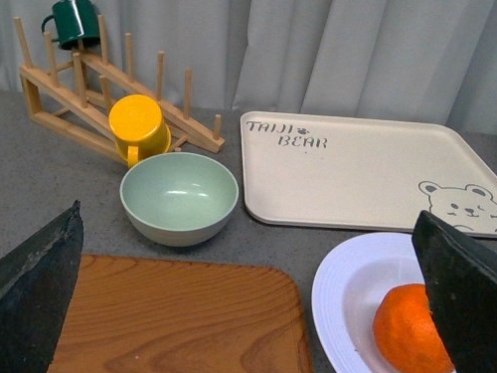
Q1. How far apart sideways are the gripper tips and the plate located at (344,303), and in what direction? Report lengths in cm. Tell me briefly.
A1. About 12.4 cm right, I think.

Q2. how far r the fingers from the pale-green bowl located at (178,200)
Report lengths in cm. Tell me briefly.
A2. approx 41.8 cm

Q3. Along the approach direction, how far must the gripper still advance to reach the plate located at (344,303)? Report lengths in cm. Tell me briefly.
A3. 18.1 cm or so.

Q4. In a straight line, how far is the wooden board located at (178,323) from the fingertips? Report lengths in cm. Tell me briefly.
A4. I'd put it at 30.6 cm.

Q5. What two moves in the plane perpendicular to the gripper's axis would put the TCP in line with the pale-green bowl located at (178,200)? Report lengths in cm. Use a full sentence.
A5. It's 4.8 cm left and 24.7 cm down in the gripper's frame.

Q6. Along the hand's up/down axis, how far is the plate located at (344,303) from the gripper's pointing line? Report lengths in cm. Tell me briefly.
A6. Nudge it 25.7 cm down.

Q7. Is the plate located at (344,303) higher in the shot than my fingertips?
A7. No.

